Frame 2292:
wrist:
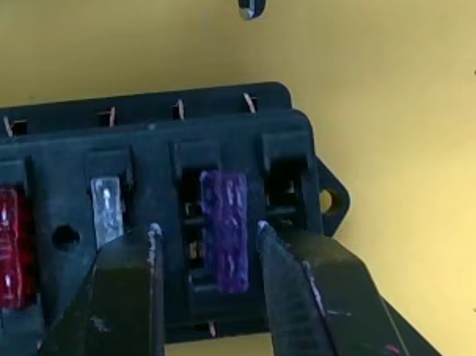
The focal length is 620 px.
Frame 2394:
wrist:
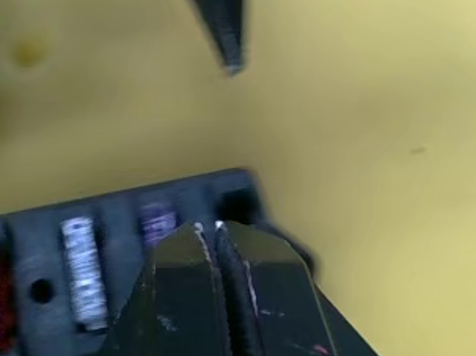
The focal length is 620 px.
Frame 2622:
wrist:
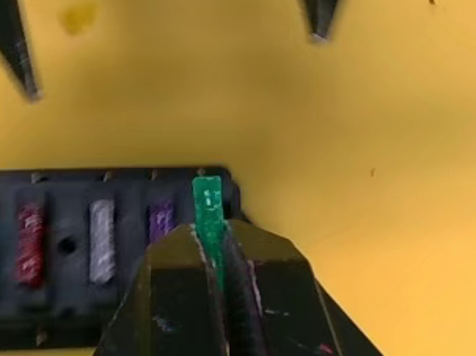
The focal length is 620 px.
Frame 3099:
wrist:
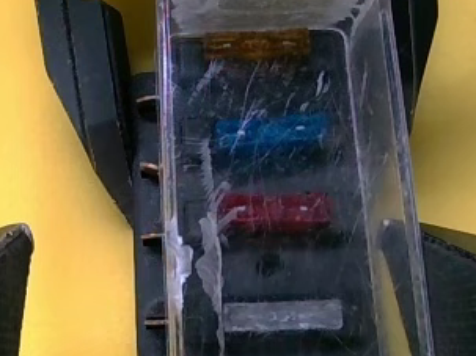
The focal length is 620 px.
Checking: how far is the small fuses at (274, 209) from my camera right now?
0.115 meters.
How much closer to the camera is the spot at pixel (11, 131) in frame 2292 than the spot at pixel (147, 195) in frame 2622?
0.038 meters.
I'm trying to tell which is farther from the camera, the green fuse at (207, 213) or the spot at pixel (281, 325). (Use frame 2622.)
The green fuse at (207, 213).
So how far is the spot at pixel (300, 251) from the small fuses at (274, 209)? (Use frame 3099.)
0.009 meters.
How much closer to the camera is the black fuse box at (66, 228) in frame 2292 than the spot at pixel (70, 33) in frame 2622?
0.087 meters.
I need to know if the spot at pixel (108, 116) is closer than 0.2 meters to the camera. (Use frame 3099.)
Yep.
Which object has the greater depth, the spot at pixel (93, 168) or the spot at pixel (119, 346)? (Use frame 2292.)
The spot at pixel (93, 168).
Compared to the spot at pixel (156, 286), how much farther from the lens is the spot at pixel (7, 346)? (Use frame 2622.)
0.084 meters.
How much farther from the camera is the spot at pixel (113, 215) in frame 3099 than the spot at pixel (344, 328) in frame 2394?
0.065 meters.
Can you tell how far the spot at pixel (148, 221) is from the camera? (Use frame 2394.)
0.116 meters.
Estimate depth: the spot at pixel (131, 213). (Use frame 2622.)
0.154 meters.
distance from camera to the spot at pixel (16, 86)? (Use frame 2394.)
0.160 meters.
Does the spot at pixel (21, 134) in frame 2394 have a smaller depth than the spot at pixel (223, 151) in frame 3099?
Nope.
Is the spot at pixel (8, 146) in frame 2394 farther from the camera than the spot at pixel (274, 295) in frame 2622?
Yep.
